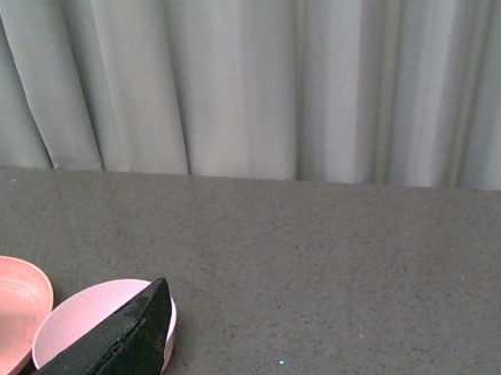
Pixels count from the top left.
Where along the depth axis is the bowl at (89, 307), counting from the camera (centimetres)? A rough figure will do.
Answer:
Around 45 centimeters.
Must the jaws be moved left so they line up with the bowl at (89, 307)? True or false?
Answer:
True.
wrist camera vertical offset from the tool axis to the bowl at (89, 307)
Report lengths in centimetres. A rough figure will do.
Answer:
Down 26 centimeters.
